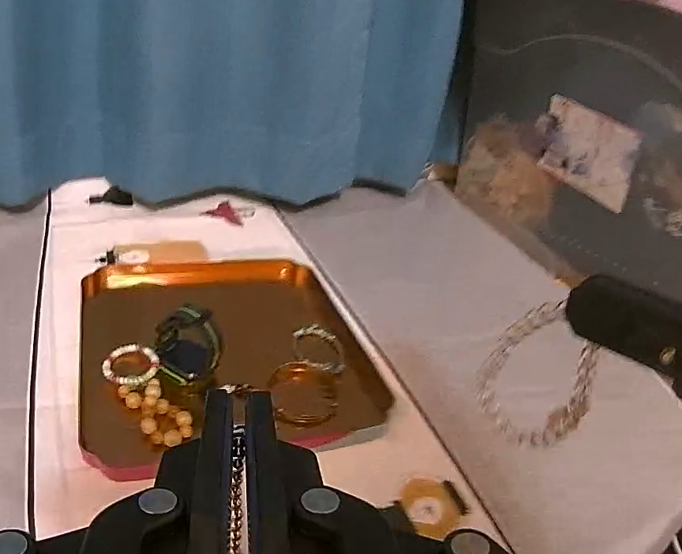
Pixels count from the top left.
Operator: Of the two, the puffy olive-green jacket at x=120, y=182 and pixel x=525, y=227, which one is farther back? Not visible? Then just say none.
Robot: none
Operator: In this image, is pixel x=412, y=200 over 200 centimetres away from the camera? (Y/N)
Robot: N
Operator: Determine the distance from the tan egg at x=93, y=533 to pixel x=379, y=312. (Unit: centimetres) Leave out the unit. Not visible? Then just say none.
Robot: none
